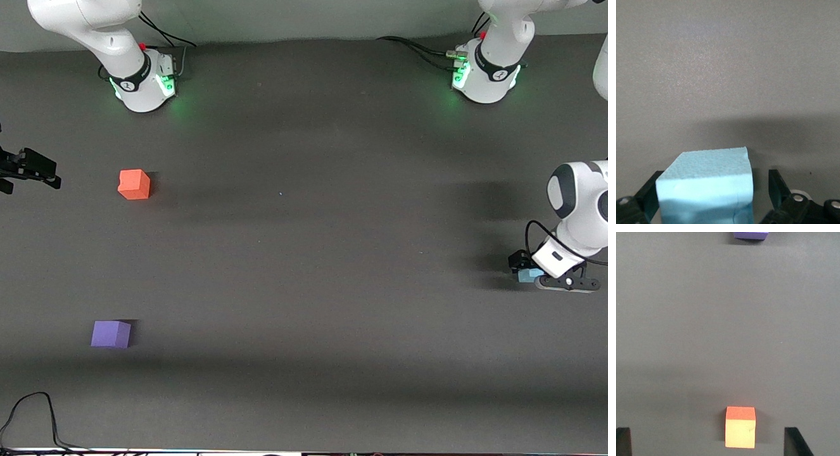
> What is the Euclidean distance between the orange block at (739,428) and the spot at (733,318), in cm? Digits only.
22.1
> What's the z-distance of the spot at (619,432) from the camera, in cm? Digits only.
13.8
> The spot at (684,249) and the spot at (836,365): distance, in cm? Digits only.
39.1
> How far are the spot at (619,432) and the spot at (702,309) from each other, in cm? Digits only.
41.9
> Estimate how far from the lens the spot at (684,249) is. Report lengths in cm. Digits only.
51.9
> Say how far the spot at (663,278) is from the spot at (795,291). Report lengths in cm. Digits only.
26.9
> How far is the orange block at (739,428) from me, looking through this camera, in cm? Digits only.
52.3
